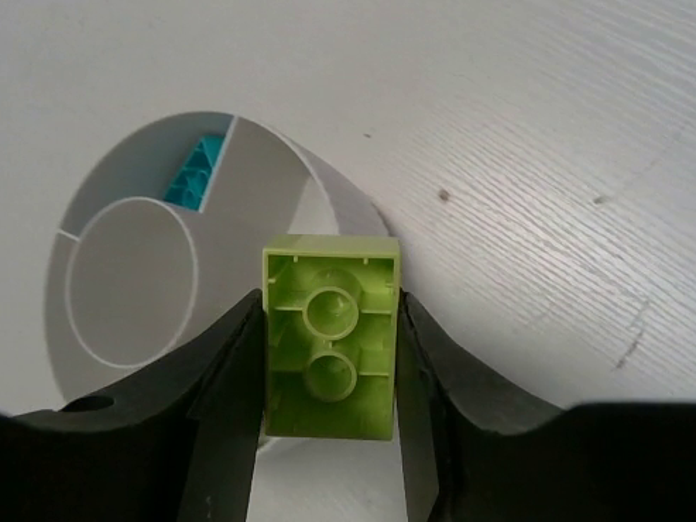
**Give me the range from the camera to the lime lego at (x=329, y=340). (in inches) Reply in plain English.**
Measured from the camera, the lime lego at (x=329, y=340) is 5.2 inches away.

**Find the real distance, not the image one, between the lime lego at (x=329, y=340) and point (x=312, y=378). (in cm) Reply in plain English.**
The direct distance between the lime lego at (x=329, y=340) and point (x=312, y=378) works out to 1.0 centimetres.

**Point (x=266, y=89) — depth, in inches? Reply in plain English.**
Along the camera's viewing axis, point (x=266, y=89) is 13.1 inches out.

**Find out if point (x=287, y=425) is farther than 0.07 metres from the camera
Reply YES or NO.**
YES

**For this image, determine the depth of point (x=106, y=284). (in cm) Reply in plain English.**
The camera sees point (x=106, y=284) at a depth of 22.3 centimetres.

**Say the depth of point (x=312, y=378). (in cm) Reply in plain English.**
The camera is separated from point (x=312, y=378) by 13.1 centimetres.

